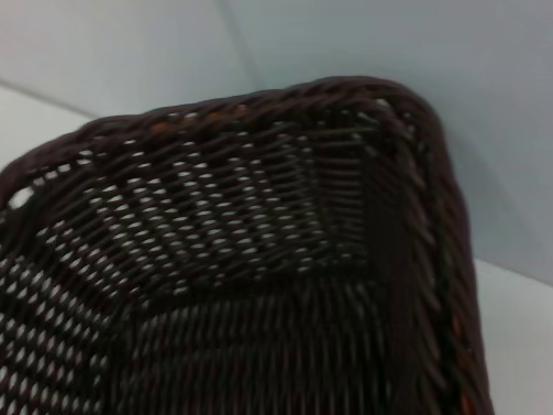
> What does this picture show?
It shows a close, slightly blurry view into a dark woven basket with a braided rim, against a pale background.
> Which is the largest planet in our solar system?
Jupiter
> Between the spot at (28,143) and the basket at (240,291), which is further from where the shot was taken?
the spot at (28,143)
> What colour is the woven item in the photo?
It is dark brown.
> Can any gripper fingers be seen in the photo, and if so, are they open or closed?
No gripper fingers can be clearly seen, so it's not possible to tell whether the gripper is open or closed.
